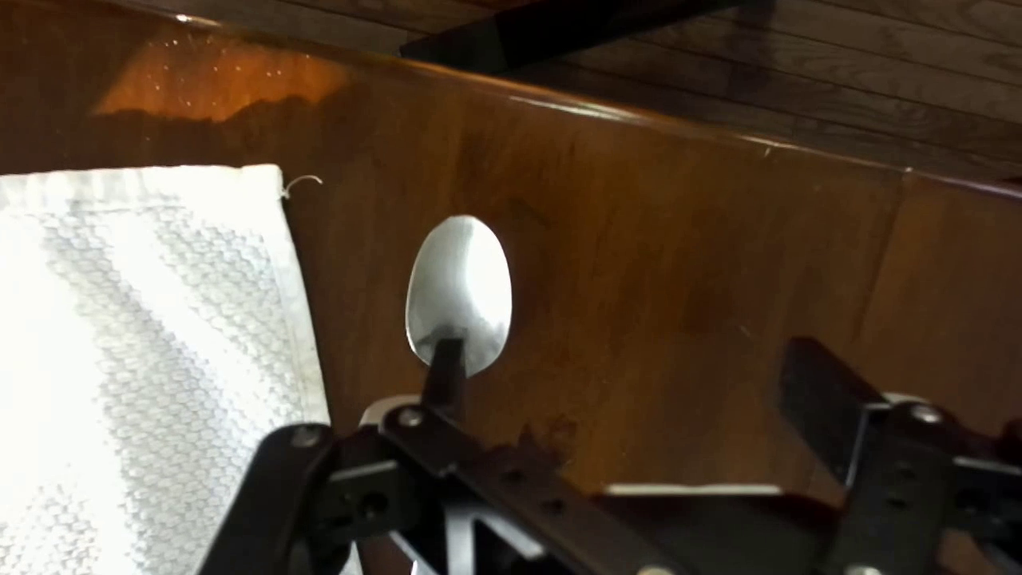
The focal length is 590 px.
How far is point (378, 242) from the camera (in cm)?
19.3
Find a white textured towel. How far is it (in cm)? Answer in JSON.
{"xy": [152, 335], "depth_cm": 19.1}
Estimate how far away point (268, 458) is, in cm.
10.2
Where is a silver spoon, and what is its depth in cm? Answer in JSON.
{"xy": [460, 279], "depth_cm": 18.6}
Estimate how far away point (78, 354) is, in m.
0.190
